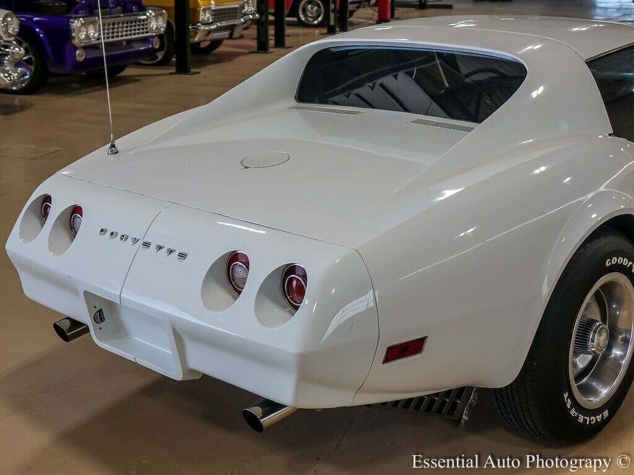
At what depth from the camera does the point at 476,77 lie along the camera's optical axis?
8.34 ft

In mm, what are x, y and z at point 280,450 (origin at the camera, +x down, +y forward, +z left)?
(657, 2252, 112)

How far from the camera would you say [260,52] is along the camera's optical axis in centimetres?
1123

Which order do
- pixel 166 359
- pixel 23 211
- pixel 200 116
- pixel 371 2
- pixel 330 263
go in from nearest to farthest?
pixel 330 263, pixel 166 359, pixel 23 211, pixel 200 116, pixel 371 2

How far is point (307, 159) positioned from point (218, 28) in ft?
27.2

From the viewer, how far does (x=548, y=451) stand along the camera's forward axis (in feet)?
7.39

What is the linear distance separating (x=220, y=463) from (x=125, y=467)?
0.28 m

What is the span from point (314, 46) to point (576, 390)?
1.64 m

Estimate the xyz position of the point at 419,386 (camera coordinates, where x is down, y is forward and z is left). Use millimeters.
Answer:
(376, 1846, -259)

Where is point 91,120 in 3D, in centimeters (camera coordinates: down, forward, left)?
(-110, 684, 211)

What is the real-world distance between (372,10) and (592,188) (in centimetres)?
1725

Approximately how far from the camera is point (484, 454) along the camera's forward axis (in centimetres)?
224

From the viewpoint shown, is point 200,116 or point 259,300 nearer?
point 259,300

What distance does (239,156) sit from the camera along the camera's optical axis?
91.5 inches

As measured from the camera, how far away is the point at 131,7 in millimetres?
8633

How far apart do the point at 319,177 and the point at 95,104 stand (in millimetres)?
6054

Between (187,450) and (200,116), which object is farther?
(200,116)

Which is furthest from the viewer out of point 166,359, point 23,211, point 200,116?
point 200,116

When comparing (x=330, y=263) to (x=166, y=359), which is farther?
(x=166, y=359)

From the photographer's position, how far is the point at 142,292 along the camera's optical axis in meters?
1.90

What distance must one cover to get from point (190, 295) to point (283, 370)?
322 millimetres

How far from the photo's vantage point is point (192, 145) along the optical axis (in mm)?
2506

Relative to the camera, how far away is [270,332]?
1.67 meters
